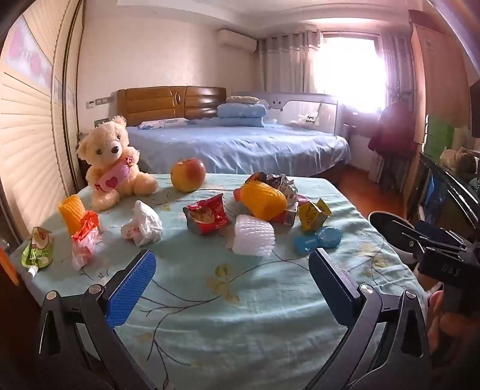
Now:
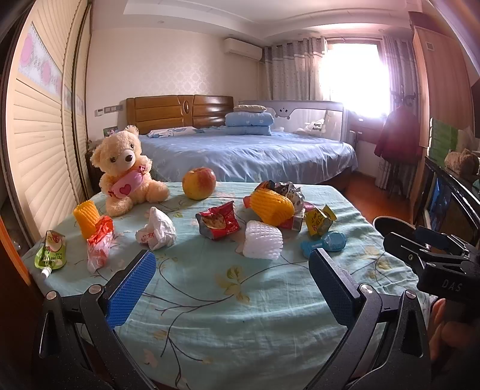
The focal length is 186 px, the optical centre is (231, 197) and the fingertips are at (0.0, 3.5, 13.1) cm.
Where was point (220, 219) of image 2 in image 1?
[209, 213]
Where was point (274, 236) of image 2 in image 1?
[265, 232]
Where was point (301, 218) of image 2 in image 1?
[293, 212]
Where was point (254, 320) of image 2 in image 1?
[244, 323]
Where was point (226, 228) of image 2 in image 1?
[215, 222]
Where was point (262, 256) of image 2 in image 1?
[253, 253]
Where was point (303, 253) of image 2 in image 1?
[296, 250]
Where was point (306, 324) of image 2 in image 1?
[300, 327]
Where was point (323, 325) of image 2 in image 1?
[318, 328]
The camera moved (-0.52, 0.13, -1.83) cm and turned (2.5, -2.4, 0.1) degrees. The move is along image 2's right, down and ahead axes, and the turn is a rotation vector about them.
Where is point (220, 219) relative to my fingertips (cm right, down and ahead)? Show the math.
In image 1: (209, 213)
Lens distortion: small
Without the rotation = (209, 213) rotated by (-2.5, 2.4, -0.1) degrees = (217, 221)
Shift in x = 217 - 220 = -3 px, too small to triangulate
Depth ~ 34.2 cm
Right of the camera = (x - centre x) * depth / focal length = (220 - 231) * 34.2 / 186 = -2.0 cm
Down from the camera = (y - centre y) * depth / focal length = (219 - 197) * 34.2 / 186 = 4.0 cm
From the fingertips = (right, down, depth) - fingertips = (-2.0, 4.0, 34.2) - (0.0, 3.5, 13.1) = (-2.0, 0.5, 21.1) cm
Would closing now pinch that exact spot? no
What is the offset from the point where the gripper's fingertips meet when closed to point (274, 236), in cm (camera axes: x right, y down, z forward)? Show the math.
In image 1: (265, 232)
Lens distortion: small
Without the rotation = (265, 232) rotated by (-2.5, 2.4, -0.1) degrees = (274, 241)
Shift in y = 241 - 236 = 5 px, too small to triangulate
Depth ~ 26.0 cm
Right of the camera ~ 6.2 cm
Down from the camera ~ 5.7 cm
From the fingertips = (right, down, depth) - fingertips = (6.2, 5.7, 26.0) - (0.0, 3.5, 13.1) = (6.2, 2.2, 12.9) cm
Would closing now pinch that exact spot? no
